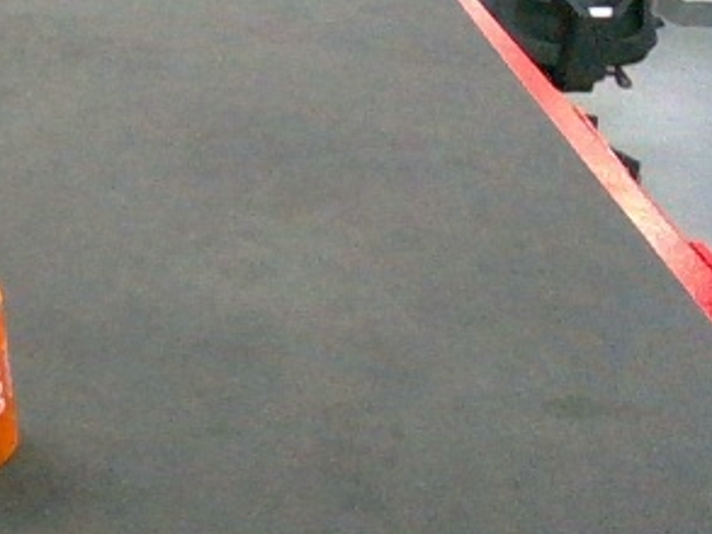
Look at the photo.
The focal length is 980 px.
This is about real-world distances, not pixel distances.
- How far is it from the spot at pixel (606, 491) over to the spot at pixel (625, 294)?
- 19.3 cm
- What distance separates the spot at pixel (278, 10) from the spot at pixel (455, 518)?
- 85.6 cm
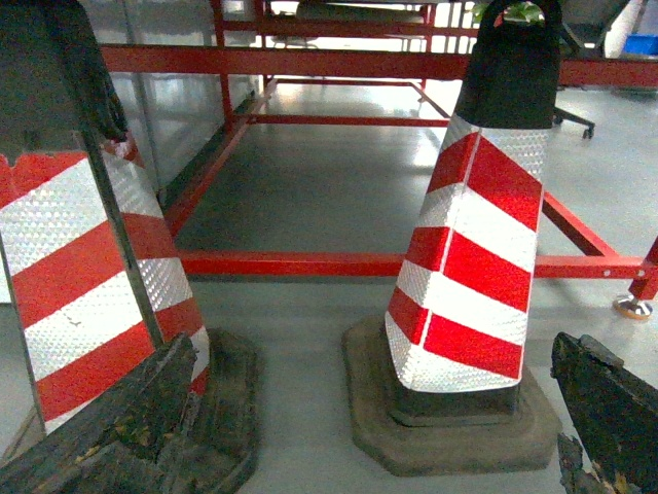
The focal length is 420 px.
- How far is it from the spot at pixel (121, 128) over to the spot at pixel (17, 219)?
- 14.5 cm
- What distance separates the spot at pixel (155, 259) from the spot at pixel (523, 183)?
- 48.4 cm
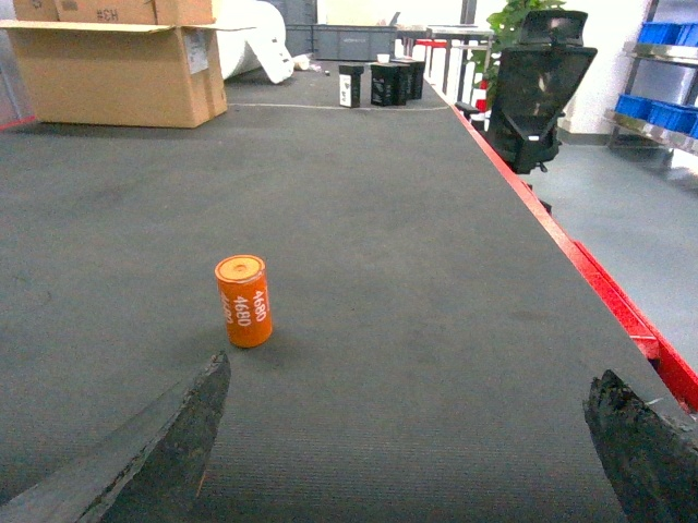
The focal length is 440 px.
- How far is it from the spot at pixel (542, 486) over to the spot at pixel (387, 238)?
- 39.4 cm
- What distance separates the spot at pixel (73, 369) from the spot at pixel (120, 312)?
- 8.9 cm
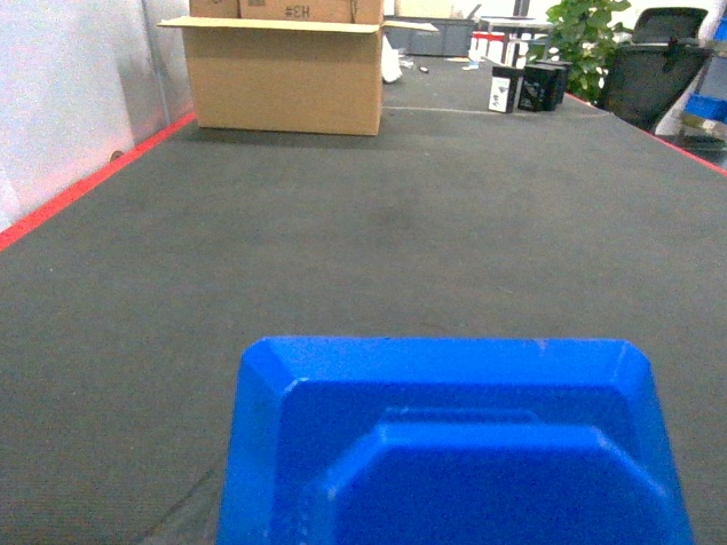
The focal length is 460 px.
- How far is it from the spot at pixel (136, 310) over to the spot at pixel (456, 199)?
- 54.5 cm
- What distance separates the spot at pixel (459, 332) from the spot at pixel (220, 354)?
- 24.5 cm
